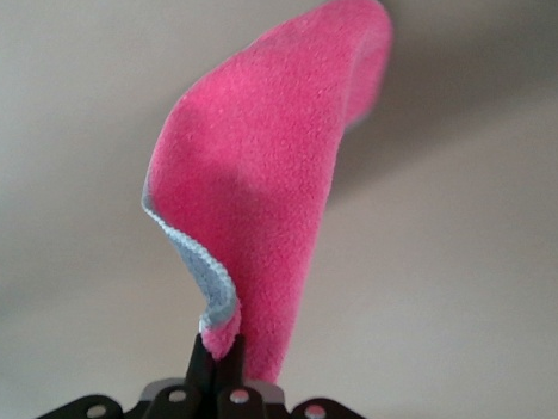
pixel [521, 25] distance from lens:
30 cm
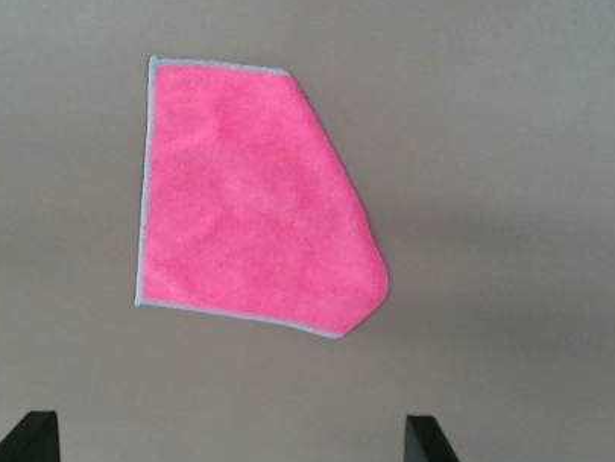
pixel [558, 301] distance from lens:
57 cm
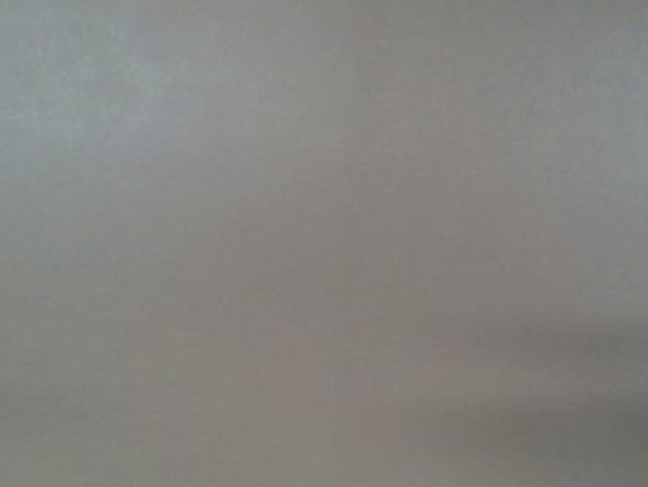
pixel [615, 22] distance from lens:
53 cm
